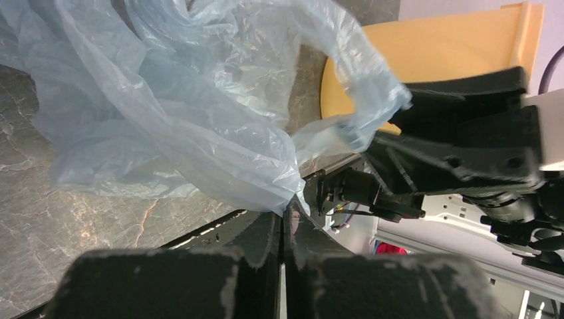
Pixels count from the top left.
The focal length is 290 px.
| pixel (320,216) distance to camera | 51 cm |
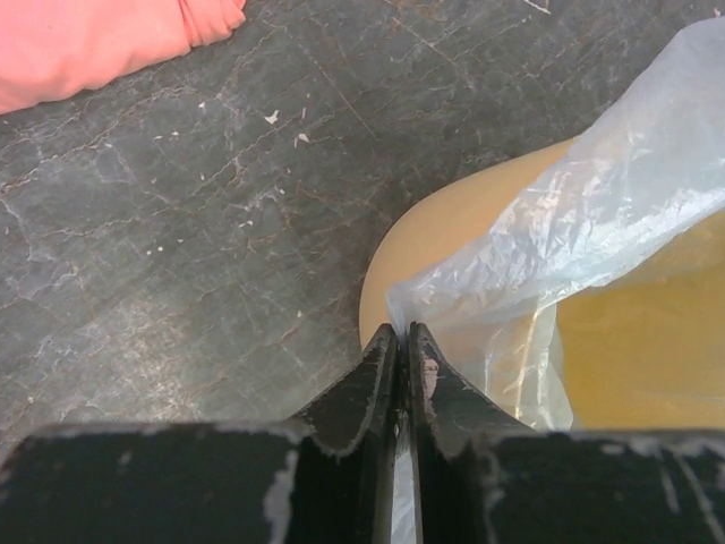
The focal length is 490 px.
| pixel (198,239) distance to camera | 34 cm |
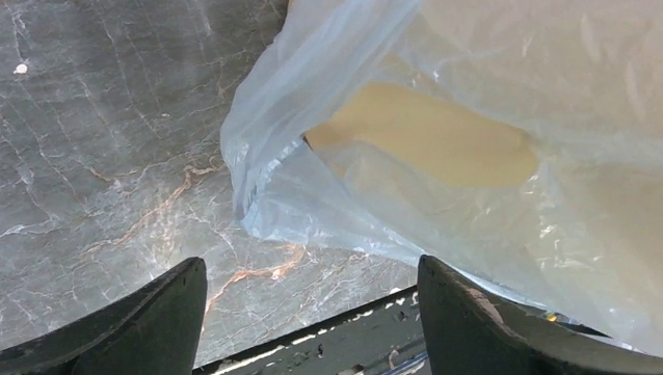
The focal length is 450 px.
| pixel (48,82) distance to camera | 18 cm |
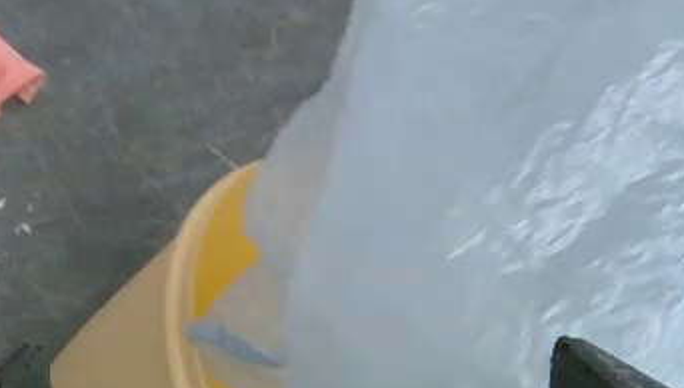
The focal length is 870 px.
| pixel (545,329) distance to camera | 22 cm |
